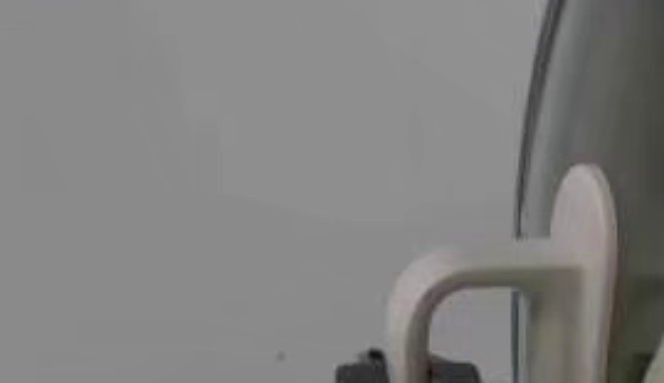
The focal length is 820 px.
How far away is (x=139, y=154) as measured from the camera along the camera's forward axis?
0.476 metres

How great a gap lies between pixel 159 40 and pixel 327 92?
0.100m

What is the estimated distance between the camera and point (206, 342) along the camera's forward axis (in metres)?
0.491

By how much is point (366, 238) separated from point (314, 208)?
0.036m

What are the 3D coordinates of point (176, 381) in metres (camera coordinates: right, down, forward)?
(-0.093, 0.114, 0.493)

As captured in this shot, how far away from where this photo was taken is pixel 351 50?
18.49 inches

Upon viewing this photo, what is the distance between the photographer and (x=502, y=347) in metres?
0.502

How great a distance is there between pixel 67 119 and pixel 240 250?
125 mm

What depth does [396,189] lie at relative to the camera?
0.482m

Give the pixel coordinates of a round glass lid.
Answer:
(650,16)

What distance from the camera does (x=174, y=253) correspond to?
48.4 centimetres

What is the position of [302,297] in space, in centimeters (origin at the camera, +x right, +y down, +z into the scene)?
(-1.7, 6.3, 48.9)

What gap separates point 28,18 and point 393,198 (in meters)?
0.234

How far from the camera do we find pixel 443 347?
1.643ft

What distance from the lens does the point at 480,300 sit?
498 millimetres
